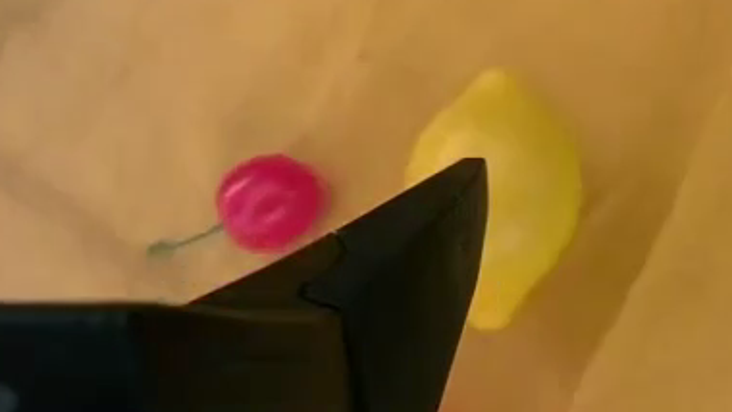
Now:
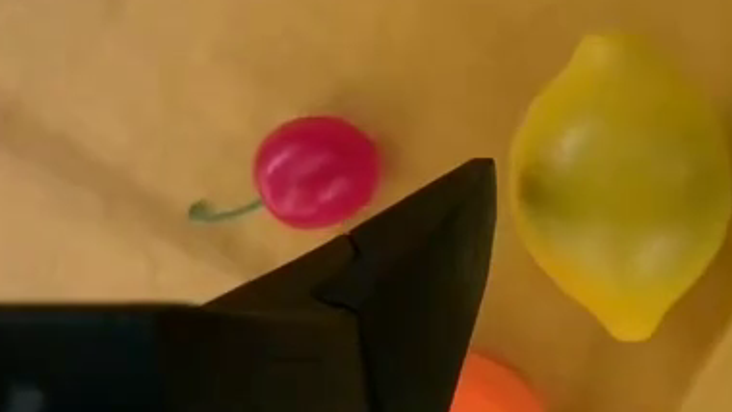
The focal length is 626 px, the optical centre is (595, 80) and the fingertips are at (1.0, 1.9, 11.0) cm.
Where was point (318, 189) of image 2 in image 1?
[270, 210]
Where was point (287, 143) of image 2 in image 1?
[249, 172]
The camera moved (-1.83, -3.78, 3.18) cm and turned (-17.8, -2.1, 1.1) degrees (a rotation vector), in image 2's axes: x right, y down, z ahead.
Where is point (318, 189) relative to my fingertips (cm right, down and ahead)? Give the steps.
In image 1: (270, 210)
Lens distortion: small
With the camera's turn undone = (270, 210) rotated by (17.8, 2.1, -1.1) degrees = (304, 19)
Parallax in y = 19 - 189 = -170 px
Pixels from centre = 19 - 80 = -61 px
Depth = (focal length * move down - pixels from centre * move ahead) / parallax = (626 * (-3.78) - (-61) * 3.18) / (-170) = (-2366.28 - (-193.98)) / (-170) = -2172.3 / (-170) = 12.8 cm
Right of the camera = (x - centre x) * depth / focal length = (318 - 595) * 12.8 / 626 = -5.7 cm
Down from the camera = (y - centre y) * depth / focal length = (189 - 80) * 12.8 / 626 = 2.2 cm
From the fingertips = (right, down, depth) - fingertips = (-5.7, 2.2, 12.8) - (1.0, 1.9, 11.0) = (-6.7, 0.3, 1.8) cm
Between the fingers? no
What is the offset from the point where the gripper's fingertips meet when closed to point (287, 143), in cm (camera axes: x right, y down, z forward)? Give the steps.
In image 1: (249, 172)
Lens distortion: small
With the camera's turn undone = (249, 172) rotated by (17.8, 2.1, -1.1) degrees = (278, -18)
Parallax in y = -18 - 143 = -161 px
Pixels from centre = -18 - 80 = -98 px
Depth = (focal length * move down - pixels from centre * move ahead) / parallax = (626 * (-3.78) - (-98) * 3.18) / (-161) = (-2366.28 - (-311.64)) / (-161) = -2054.64 / (-161) = 12.8 cm
Right of the camera = (x - centre x) * depth / focal length = (287 - 595) * 12.8 / 626 = -6.3 cm
Down from the camera = (y - centre y) * depth / focal length = (143 - 80) * 12.8 / 626 = 1.3 cm
From the fingertips = (right, down, depth) - fingertips = (-6.3, 1.3, 12.8) - (1.0, 1.9, 11.0) = (-7.3, -0.6, 1.8) cm
Between the fingers? no
